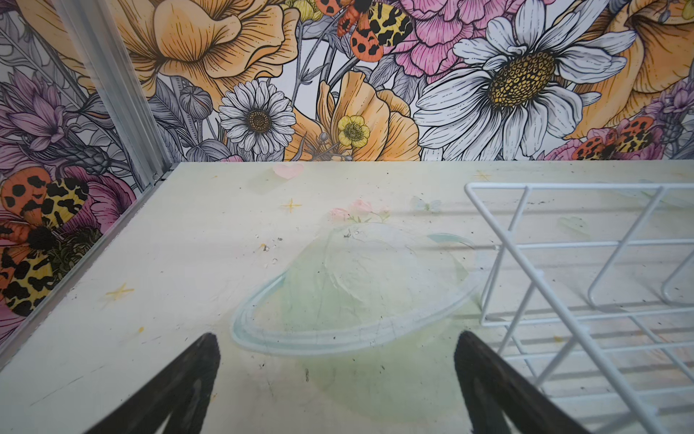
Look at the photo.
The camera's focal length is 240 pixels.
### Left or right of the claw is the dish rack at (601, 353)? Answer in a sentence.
Compared with the jaws, the dish rack is off to the right.

